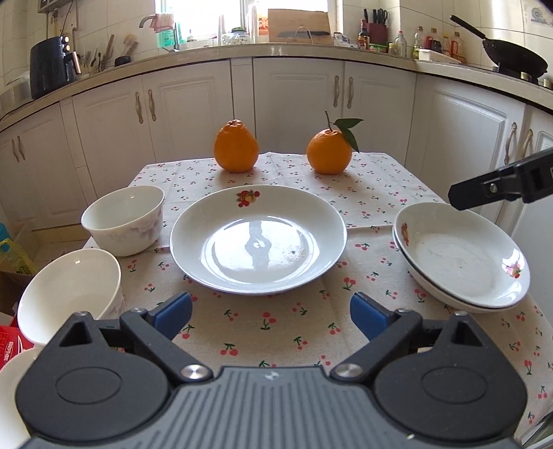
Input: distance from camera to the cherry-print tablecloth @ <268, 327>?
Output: It's roughly 206 millimetres from the lens.
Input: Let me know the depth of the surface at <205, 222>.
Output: Close to 304 millimetres.
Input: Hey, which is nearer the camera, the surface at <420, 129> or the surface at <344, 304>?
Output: The closer one is the surface at <344, 304>.
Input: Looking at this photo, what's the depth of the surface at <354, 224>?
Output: Roughly 334 millimetres from the viewpoint.
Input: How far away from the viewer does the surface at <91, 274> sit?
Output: It's about 199 millimetres away.
